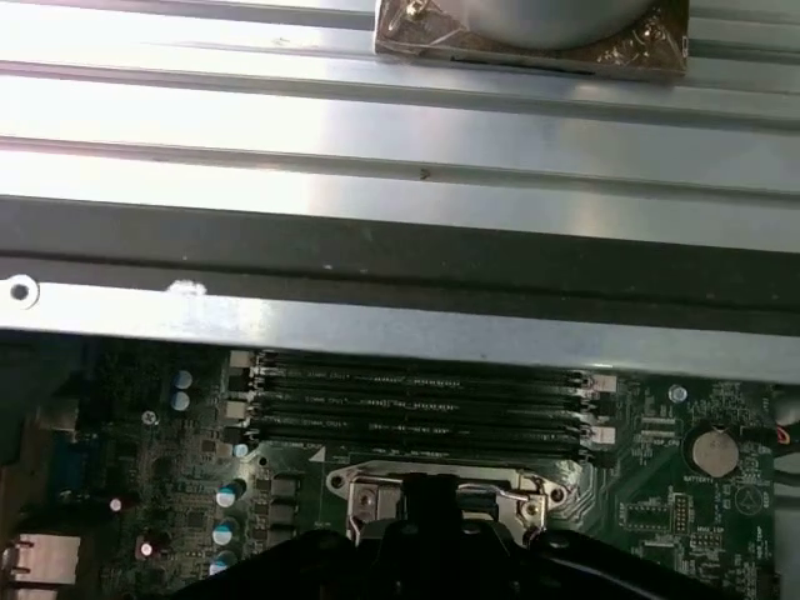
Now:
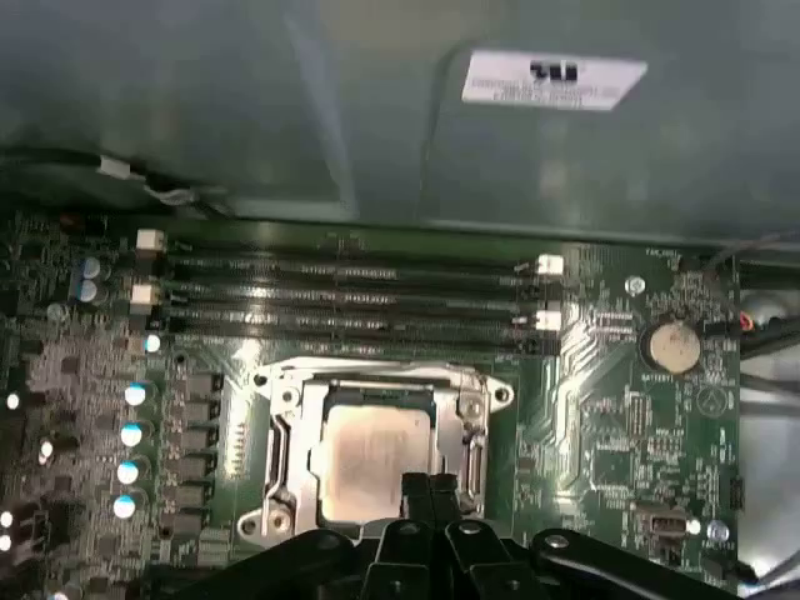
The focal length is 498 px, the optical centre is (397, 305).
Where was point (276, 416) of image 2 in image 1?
[353, 517]
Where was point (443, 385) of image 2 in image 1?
[504, 487]
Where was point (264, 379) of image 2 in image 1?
[340, 480]
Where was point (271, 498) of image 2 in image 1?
hidden
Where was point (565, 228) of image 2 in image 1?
hidden
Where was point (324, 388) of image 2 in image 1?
[396, 489]
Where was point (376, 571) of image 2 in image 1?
on the gripper
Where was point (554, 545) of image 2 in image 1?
on the gripper
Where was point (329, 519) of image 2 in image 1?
out of view
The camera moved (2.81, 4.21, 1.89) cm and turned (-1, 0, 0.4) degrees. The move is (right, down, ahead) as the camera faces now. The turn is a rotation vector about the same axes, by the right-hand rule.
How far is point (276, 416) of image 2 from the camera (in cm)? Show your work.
Match in image 1: (353, 517)
Lens distortion: small
Without the rotation = (353, 517) rotated by (1, 0, -0.4) degrees = (355, 507)
Shift in y = 507 - 416 = 91 px
Pixels from centre = 507 - 305 = 202 px
Depth = (focal length · move down - pixels from centre · move ahead) / shift = (498 · 4.21 - 202 · 1.89) / 91 = (2096.58 - 381.78) / 91 = 1714.8 / 91 = 18.8 cm
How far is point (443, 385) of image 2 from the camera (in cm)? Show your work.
Match in image 1: (504, 487)
Lens distortion: small
Without the rotation = (504, 487) rotated by (1, 0, -0.4) degrees = (505, 476)
Shift in y = 476 - 385 = 91 px
Pixels from centre = 476 - 305 = 171 px
Depth = (focal length · move down - pixels from centre · move ahead) / shift = (498 · 4.21 - 171 · 1.89) / 91 = (2096.58 - 323.19) / 91 = 1773.39 / 91 = 19.5 cm
